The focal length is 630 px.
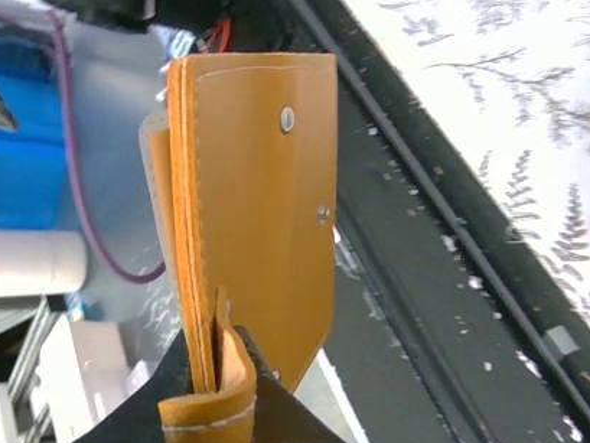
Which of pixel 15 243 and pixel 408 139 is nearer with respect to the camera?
pixel 408 139

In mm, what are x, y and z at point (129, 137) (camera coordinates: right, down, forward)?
(-177, -89, 653)

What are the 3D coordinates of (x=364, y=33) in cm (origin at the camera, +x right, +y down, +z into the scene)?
(4.1, -11.6, 40.4)

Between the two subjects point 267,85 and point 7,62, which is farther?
point 7,62

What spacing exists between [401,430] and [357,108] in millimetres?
198

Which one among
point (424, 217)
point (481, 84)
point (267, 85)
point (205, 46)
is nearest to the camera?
point (267, 85)

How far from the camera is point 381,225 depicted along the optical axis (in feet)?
1.271

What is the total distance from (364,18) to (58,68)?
1.773 ft

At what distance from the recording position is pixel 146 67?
0.628 metres

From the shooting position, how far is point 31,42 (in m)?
0.828

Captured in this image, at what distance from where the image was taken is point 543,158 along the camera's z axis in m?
0.315

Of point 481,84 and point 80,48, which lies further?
point 80,48

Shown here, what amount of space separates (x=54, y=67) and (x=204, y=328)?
819 millimetres

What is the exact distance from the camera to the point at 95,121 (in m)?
0.722

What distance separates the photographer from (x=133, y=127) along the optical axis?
645 mm

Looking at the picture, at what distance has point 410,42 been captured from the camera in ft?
1.235

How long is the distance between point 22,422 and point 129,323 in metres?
0.414

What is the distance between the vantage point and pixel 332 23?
42.6 centimetres

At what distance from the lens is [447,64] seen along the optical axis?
0.357 m

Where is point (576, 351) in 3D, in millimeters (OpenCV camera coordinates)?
(130, 61, 305)

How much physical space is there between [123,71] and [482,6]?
17.09 inches

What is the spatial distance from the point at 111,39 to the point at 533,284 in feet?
1.786

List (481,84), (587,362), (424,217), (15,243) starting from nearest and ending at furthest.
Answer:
1. (587,362)
2. (481,84)
3. (424,217)
4. (15,243)
